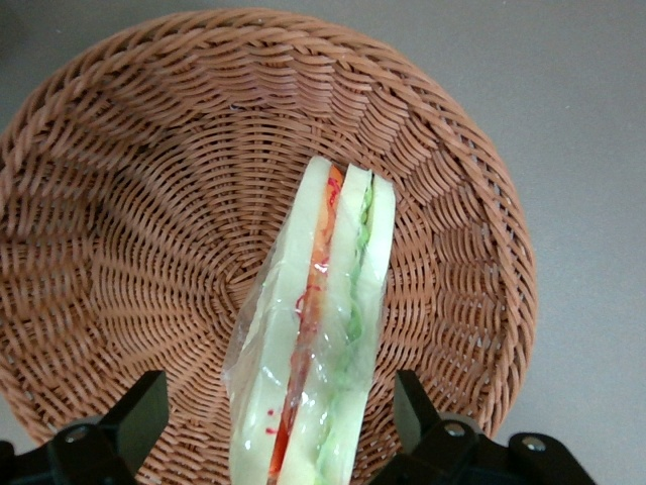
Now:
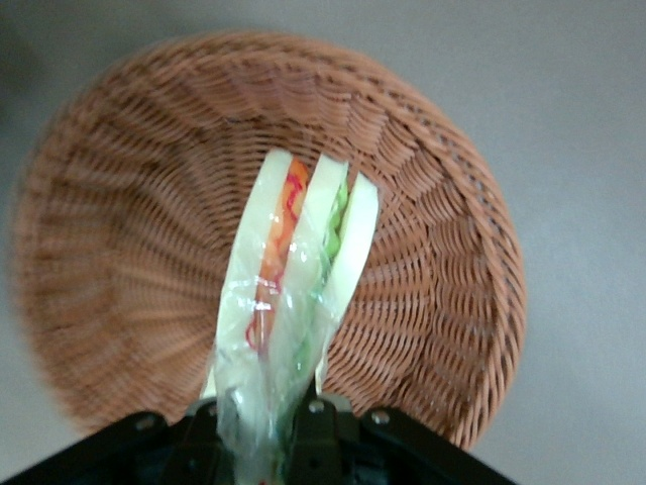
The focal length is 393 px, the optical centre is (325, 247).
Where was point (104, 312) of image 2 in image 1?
[74, 307]
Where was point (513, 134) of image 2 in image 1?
[524, 143]
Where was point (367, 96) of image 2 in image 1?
[390, 89]
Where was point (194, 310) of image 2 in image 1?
[178, 309]
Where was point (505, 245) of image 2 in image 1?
[519, 252]
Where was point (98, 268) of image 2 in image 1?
[71, 257]
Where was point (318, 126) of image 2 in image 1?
[328, 120]
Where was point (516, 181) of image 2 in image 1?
[524, 191]
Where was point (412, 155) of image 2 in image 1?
[428, 155]
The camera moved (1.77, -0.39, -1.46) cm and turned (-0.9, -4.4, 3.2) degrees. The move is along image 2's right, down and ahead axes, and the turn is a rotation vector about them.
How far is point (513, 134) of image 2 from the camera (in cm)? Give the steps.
Same point in image 1: (524, 143)
Lens distortion: small
Corrected for the turn = (524, 143) rotated by (0.9, 4.4, -3.2) degrees = (558, 119)
Shift in x = 558 - 513 = 45 px
Pixels from centre = 558 - 325 = 233 px
Depth = (focal length * move right - pixels from centre * move ahead) / shift = (393 * 1.77 - 233 * (-1.46)) / 45 = (695.61 - (-340.18)) / 45 = 1035.79 / 45 = 23.0 cm
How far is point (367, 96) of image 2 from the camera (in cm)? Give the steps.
Same point in image 1: (390, 89)
Lens distortion: small
Corrected for the turn = (390, 89) rotated by (0.9, 4.4, -3.2) degrees = (413, 75)
Shift in x = 413 - 367 = 46 px
Pixels from centre = 413 - 325 = 88 px
Depth = (focal length * move right - pixels from centre * move ahead) / shift = (393 * 1.77 - 88 * (-1.46)) / 46 = (695.61 - (-128.48)) / 46 = 824.09 / 46 = 17.9 cm
